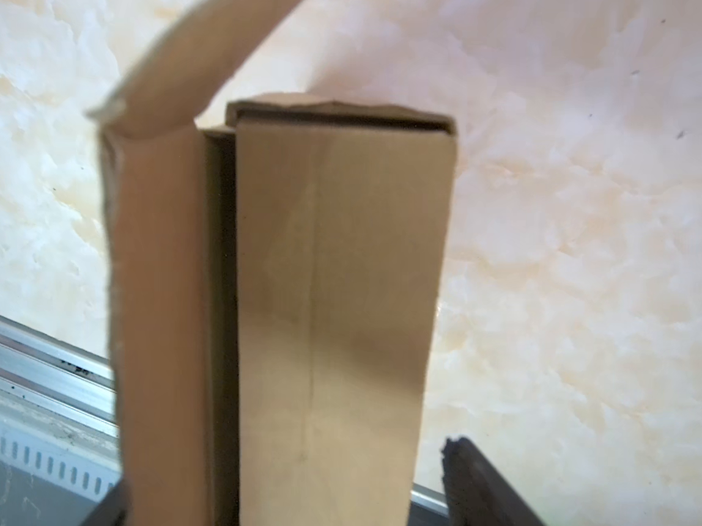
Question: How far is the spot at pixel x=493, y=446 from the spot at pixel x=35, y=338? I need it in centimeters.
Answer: approximately 34.4 centimeters

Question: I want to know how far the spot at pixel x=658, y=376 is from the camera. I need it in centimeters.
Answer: approximately 27.7 centimeters

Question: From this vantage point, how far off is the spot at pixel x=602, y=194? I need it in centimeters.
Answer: approximately 24.1 centimeters

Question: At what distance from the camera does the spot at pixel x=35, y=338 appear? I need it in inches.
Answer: approximately 11.7 inches

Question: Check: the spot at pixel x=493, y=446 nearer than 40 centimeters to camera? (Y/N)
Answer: Y

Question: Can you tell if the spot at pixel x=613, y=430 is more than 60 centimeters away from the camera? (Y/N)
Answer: N

